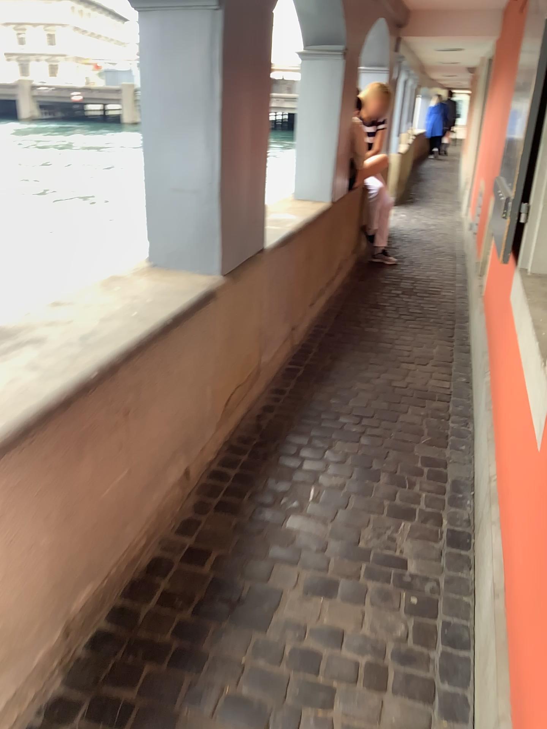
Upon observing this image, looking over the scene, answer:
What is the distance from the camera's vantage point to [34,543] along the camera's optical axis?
4.31 ft

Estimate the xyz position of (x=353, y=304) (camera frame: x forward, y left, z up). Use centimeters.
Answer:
(440, -59, 38)

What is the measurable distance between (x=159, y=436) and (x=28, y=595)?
2.17ft

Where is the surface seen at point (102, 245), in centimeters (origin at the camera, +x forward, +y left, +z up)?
(220, 62, 40)

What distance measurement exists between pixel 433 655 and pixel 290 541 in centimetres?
56

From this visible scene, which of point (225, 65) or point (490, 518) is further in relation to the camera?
point (225, 65)

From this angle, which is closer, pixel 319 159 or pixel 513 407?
pixel 513 407

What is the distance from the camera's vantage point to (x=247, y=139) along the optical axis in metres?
2.30

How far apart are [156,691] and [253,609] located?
0.34 meters

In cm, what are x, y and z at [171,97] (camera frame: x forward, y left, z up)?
(210, 35, 90)

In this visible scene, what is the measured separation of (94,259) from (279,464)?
1050 millimetres

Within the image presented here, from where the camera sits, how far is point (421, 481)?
7.64ft

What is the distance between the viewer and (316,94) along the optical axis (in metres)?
3.94

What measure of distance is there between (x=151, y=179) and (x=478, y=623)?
1.79m

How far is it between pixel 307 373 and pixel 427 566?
1519 mm

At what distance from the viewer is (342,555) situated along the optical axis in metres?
1.92

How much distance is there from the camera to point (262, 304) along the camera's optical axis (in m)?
2.83

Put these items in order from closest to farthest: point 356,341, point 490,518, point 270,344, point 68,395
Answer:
point 68,395 → point 490,518 → point 270,344 → point 356,341

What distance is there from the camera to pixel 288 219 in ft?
11.5

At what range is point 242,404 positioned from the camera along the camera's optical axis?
2.76m

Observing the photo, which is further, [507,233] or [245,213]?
[245,213]

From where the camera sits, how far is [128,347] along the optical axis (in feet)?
5.34

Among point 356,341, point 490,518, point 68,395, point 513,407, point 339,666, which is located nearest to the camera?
point 68,395
